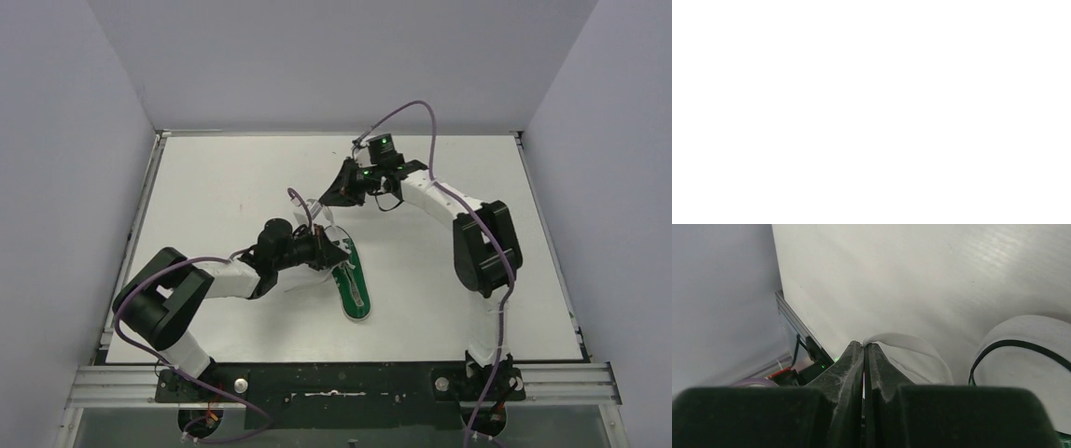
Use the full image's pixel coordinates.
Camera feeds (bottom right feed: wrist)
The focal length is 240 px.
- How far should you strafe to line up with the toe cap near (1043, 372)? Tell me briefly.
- Measured left/right from the fingertips, the toe cap near (1043, 372) sits 99 millimetres to the right.
